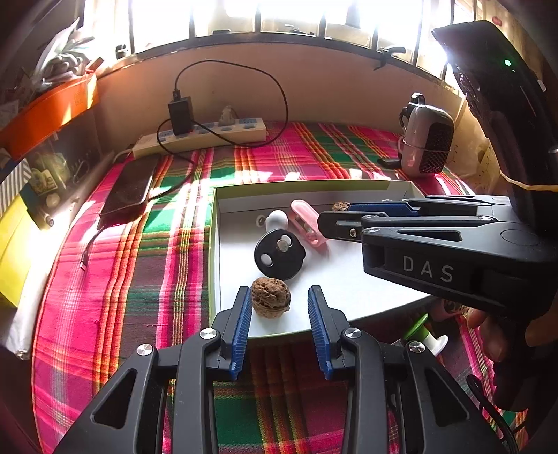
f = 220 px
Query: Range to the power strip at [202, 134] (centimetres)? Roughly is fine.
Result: 33 cm.
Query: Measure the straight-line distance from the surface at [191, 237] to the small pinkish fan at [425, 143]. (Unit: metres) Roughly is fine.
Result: It comes to 0.36 m.
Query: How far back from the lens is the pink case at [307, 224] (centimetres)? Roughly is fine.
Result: 19 cm from the camera.
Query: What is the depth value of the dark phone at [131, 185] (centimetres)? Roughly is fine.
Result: About 25 cm.
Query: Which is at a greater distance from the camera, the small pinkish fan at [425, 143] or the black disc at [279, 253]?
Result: The small pinkish fan is more distant.
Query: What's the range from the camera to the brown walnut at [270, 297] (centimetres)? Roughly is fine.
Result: 14 cm or so.
